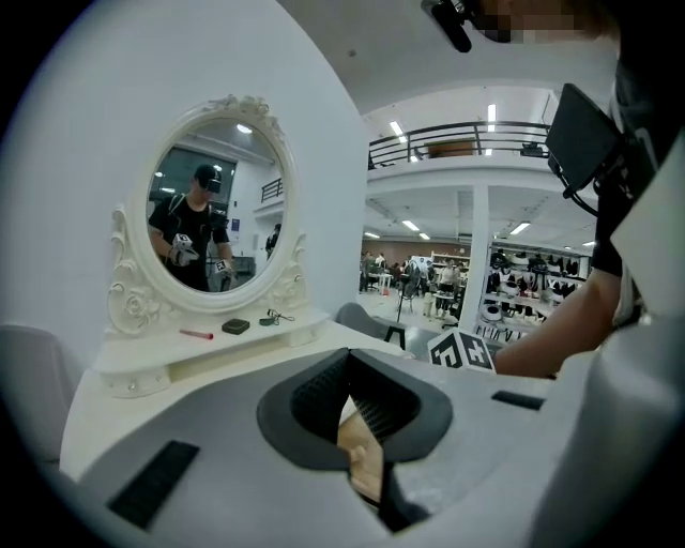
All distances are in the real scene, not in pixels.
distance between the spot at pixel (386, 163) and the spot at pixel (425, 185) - 113.8 centimeters.
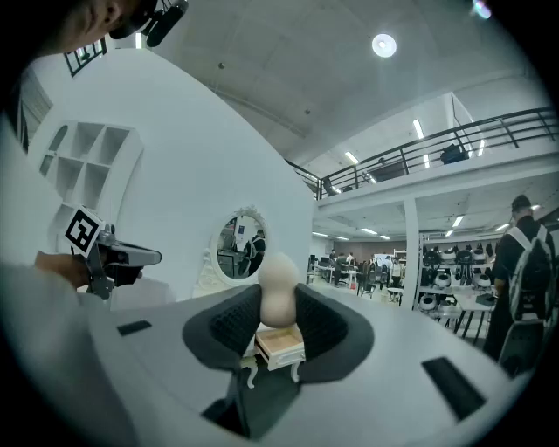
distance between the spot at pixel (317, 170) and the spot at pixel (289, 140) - 188.3 centimeters.
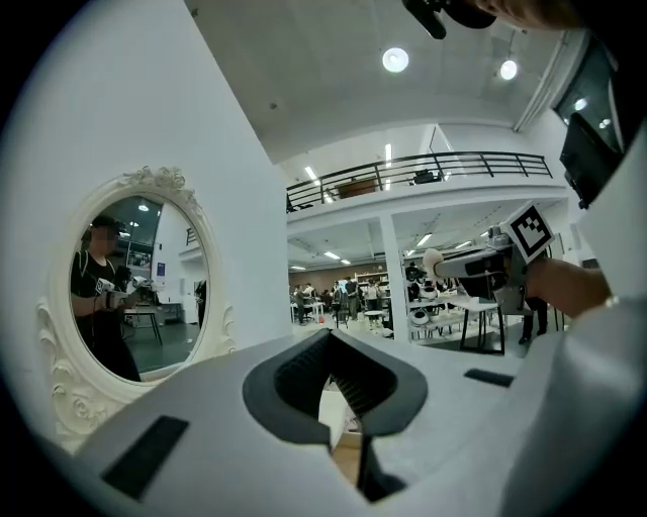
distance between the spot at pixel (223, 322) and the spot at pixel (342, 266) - 543.3 centimeters.
